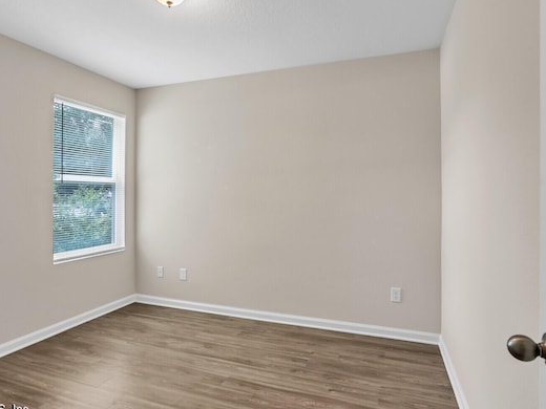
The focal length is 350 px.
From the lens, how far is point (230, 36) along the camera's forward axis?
108 inches

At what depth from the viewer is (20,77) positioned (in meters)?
2.76

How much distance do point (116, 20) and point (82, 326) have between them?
2727 mm

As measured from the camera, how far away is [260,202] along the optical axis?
11.7 feet

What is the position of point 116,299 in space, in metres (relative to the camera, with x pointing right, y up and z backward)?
(-1.76, -1.06, -3.83)

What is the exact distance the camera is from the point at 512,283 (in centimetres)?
129

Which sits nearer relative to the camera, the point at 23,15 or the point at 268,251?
the point at 23,15

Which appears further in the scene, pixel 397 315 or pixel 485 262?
pixel 397 315

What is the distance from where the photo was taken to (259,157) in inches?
141

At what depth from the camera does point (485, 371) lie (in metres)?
1.64

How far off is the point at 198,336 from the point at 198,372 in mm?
675

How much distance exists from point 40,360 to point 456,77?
11.7ft

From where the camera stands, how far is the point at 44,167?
299 centimetres

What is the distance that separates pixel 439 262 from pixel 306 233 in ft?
3.82

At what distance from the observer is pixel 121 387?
88.5 inches

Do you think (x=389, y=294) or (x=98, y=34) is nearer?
(x=98, y=34)

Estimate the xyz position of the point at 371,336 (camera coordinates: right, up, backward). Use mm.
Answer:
(875, -1185, -3227)

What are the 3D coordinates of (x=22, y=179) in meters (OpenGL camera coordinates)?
(-2.08, 0.20, -2.79)

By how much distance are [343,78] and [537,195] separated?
250 cm

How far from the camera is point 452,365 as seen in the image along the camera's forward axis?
8.12 ft

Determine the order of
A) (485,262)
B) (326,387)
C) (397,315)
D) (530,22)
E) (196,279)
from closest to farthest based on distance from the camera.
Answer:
(530,22) < (485,262) < (326,387) < (397,315) < (196,279)

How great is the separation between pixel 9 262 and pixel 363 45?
133 inches

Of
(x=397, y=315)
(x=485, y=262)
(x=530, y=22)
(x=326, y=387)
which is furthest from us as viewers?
(x=397, y=315)
